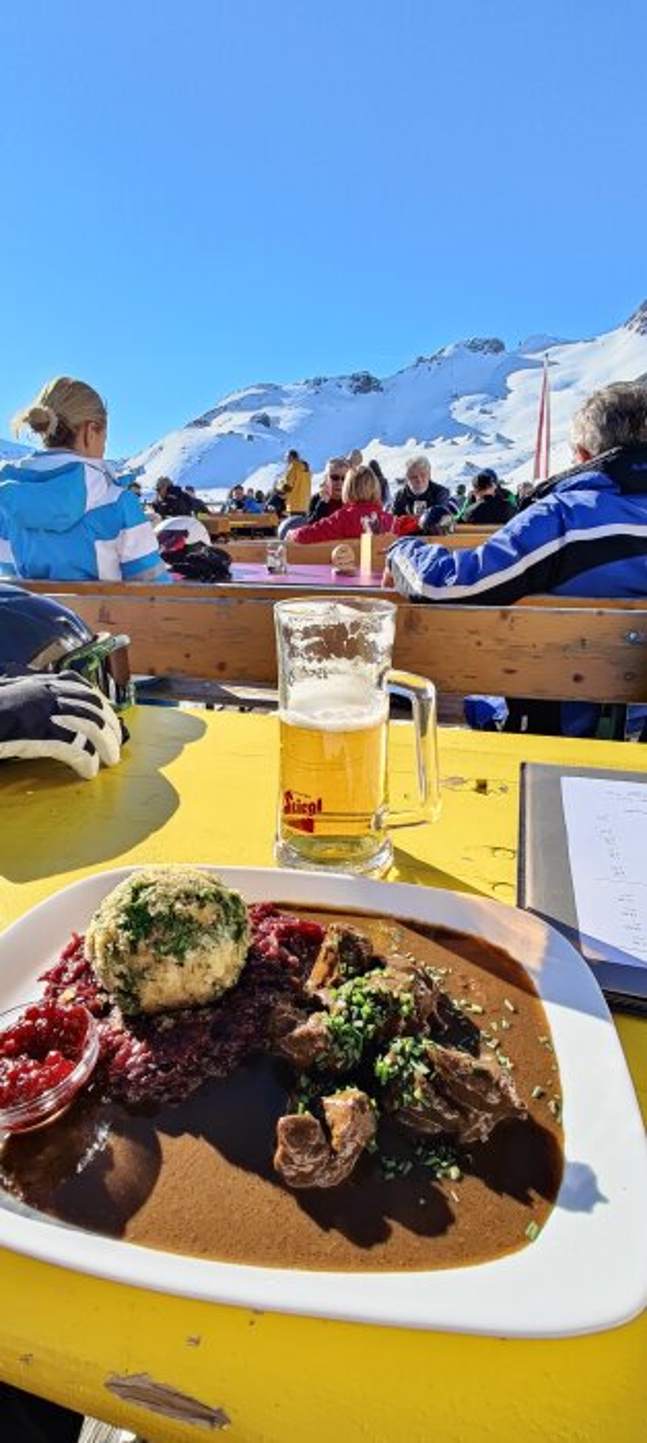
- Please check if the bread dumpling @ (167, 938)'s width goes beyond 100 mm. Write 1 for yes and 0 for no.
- 0
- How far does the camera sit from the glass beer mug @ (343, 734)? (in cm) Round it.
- Somewhere near 59 cm.
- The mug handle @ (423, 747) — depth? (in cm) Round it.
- Its depth is about 60 cm.
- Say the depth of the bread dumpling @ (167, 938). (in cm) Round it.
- I'd estimate 43 cm.
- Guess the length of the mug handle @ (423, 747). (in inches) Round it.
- 4 in, roughly.
